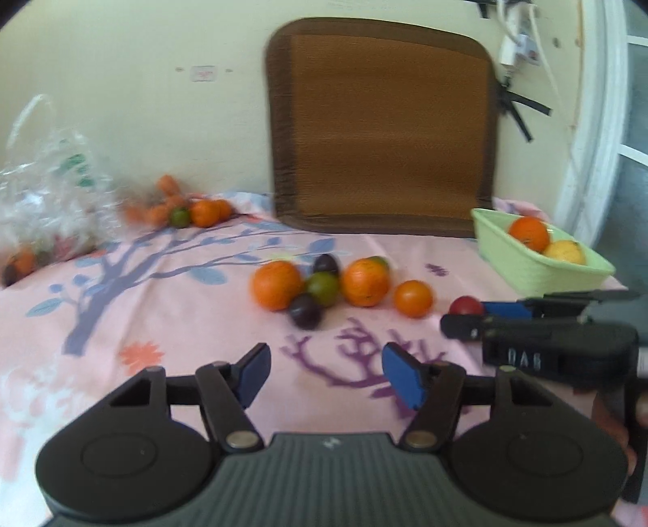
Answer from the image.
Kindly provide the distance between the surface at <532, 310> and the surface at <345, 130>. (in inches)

~13.9 in.

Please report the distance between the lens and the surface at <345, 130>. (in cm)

~41.0 cm.

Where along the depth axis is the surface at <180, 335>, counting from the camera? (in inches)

~7.5 in.

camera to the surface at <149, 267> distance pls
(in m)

~0.263 m.

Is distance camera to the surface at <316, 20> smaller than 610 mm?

Yes.

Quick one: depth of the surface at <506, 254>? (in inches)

~11.8 in.

